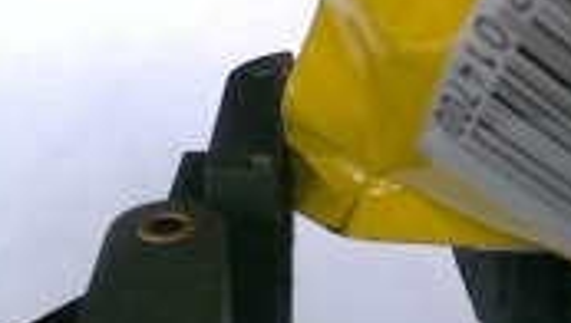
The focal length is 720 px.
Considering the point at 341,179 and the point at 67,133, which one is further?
the point at 67,133

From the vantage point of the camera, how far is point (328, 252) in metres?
0.250

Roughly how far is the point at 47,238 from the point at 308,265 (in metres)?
0.105

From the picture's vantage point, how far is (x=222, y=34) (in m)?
0.332

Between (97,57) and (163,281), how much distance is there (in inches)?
11.61

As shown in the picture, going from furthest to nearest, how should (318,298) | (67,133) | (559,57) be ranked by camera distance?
(67,133)
(318,298)
(559,57)

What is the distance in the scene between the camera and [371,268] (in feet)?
0.797

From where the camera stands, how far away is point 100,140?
1.017 feet

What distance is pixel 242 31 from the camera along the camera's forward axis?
1.081ft

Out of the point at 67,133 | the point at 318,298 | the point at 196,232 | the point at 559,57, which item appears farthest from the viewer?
the point at 67,133

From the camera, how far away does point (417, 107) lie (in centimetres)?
6.4

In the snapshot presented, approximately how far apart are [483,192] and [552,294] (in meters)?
0.023

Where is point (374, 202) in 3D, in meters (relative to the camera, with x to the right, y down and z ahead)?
(0.010, 0.004, 0.080)

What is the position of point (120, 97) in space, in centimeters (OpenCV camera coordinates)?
(-7.4, -2.9, 32.3)

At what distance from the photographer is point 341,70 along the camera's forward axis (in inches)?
2.91

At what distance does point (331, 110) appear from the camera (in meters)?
0.077

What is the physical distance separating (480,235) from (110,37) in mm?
303

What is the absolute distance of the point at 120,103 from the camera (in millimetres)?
320

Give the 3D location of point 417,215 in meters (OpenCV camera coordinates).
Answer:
(0.014, 0.006, 0.078)

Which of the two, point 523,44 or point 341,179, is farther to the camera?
point 341,179

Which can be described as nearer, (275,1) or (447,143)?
(447,143)

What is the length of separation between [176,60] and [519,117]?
283 mm
